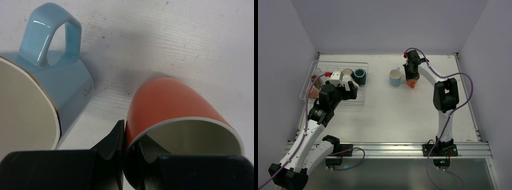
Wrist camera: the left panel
### Let me know the depth of the blue cup located at [47, 93]. I need it in inches. Roughly is fine. Return JSON.
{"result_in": 4}

### I want to know how far the orange cup located at [174, 105] is from the camera. I need it in inches. Roughly is fine. Return JSON.
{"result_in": 4}

### Compare the point at [82, 110] with the point at [118, 142]: which one is closer to the camera? Return JSON.
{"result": "point at [118, 142]"}

### Measure the straight-line distance from the orange cup located at [174, 105] to the blue cup located at [47, 93]. I need it in inches. Roughly is fine. Return JSON.
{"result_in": 3}

